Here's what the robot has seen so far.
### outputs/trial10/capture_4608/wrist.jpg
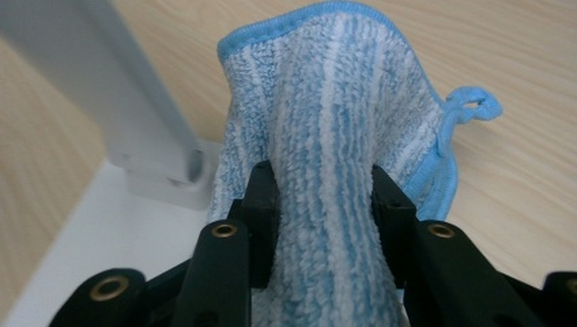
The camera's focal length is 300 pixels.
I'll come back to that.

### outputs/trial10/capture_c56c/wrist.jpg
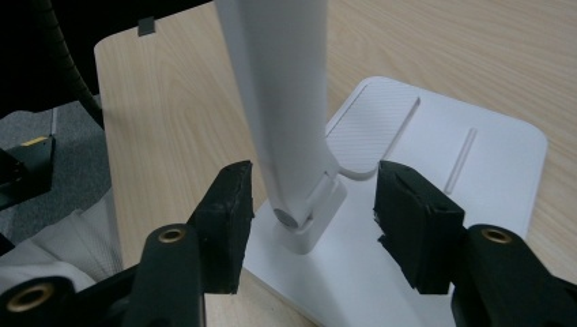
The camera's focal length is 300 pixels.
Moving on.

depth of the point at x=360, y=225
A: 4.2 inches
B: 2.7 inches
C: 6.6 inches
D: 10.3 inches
C: 6.6 inches
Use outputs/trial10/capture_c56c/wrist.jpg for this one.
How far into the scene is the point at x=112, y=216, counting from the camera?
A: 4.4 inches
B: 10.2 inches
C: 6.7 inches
B: 10.2 inches
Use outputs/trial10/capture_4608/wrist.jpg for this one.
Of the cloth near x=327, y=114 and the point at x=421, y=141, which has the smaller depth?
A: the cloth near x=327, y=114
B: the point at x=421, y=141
A: the cloth near x=327, y=114
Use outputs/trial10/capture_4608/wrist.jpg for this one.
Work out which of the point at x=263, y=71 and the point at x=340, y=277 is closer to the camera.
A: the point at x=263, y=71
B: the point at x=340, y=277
B: the point at x=340, y=277
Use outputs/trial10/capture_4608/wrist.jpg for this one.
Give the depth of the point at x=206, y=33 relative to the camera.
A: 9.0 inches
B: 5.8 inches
A: 9.0 inches
